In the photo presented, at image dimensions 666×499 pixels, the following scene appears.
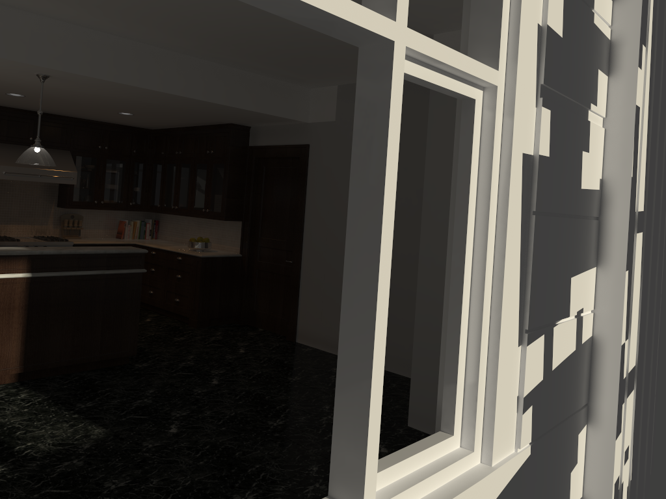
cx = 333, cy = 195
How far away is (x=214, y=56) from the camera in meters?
5.56

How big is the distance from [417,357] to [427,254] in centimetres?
79

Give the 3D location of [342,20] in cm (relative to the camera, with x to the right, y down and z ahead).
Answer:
(3, -52, 170)

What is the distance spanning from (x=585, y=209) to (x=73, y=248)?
4.19 meters

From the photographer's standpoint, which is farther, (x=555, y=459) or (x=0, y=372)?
(x=0, y=372)

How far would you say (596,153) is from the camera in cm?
323

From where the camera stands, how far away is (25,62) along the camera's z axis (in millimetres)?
4546

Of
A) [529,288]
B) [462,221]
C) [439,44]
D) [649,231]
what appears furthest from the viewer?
[649,231]

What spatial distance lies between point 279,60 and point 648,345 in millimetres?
3896

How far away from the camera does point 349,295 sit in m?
1.94

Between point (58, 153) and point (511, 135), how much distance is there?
22.6 feet

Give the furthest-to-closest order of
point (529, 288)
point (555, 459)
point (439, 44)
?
point (555, 459) > point (529, 288) > point (439, 44)

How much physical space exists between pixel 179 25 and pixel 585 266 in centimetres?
349

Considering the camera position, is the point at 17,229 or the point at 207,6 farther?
the point at 17,229

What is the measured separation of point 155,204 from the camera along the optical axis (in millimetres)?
8559

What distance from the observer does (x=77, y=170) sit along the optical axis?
312 inches

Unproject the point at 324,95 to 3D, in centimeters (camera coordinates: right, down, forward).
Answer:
(-10, -116, 667)

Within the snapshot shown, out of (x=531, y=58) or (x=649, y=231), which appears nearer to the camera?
(x=531, y=58)

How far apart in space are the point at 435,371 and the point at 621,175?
6.32 feet

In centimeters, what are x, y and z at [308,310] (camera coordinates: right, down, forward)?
(-28, 133, 663)

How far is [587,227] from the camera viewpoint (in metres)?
3.16

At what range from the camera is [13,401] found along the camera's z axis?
430 centimetres

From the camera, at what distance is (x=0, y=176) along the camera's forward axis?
22.9 feet
